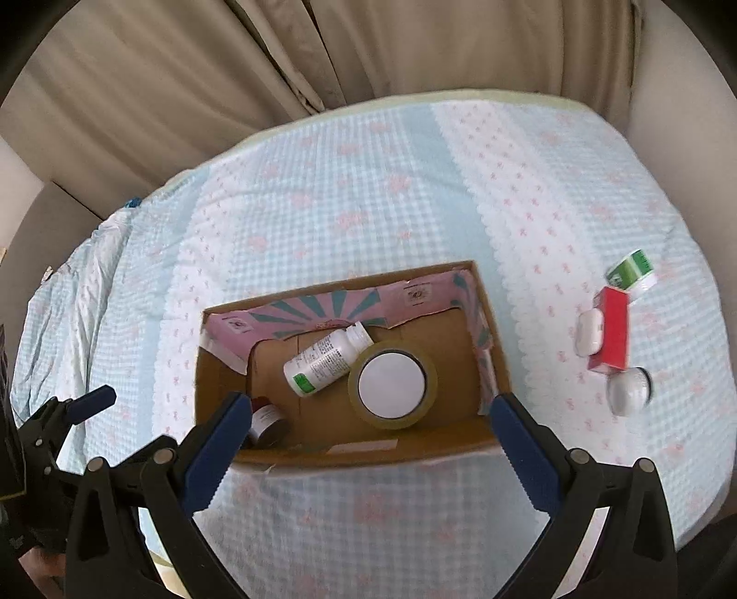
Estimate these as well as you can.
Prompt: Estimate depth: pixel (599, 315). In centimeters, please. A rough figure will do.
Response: 26

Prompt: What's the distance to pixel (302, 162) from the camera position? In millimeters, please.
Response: 528

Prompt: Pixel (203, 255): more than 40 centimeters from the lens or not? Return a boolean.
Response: true

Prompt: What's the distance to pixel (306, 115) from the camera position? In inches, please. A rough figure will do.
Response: 26

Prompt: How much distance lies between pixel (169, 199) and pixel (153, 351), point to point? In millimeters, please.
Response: 505

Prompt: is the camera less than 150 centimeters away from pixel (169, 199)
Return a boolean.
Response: true

